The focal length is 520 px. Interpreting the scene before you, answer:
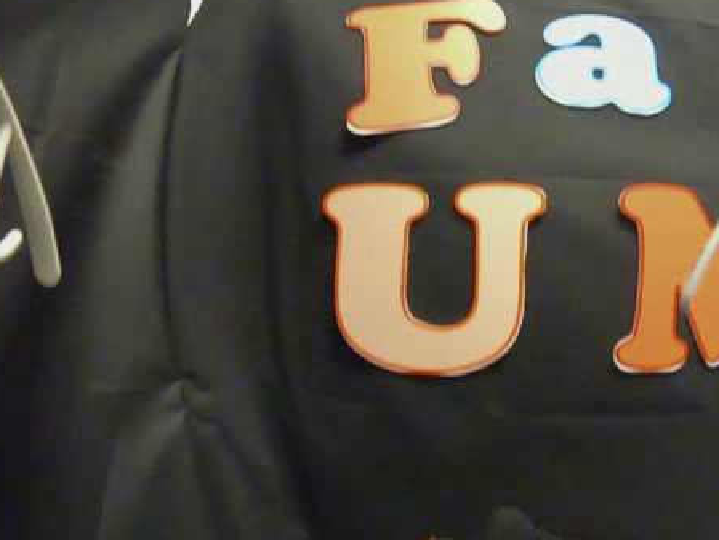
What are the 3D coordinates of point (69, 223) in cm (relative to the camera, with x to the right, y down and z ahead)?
(-43.8, -8.4, 67.7)

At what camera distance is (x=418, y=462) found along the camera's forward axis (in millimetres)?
717

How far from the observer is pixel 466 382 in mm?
712

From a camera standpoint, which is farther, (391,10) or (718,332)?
(391,10)

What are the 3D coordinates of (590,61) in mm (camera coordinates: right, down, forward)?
(362, -405, 727)

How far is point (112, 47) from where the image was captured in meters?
0.747

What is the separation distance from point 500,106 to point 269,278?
47.8 centimetres

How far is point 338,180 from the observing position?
0.798 m

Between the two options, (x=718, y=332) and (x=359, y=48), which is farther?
(x=359, y=48)

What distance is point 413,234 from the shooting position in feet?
2.480

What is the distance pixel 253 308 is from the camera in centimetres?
81.7

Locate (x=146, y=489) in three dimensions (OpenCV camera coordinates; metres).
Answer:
(-0.347, 0.367, 0.678)

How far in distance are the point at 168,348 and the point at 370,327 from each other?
1.108 feet

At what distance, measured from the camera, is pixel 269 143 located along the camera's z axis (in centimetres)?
84.5

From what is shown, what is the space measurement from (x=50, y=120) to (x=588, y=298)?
0.858m

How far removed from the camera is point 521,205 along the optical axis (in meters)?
0.717

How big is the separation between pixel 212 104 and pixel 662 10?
33.29 inches

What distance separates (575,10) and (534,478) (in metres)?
0.901

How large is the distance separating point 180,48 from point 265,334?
66.0 cm

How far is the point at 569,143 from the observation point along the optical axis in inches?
28.28

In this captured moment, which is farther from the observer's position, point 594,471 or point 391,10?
point 391,10
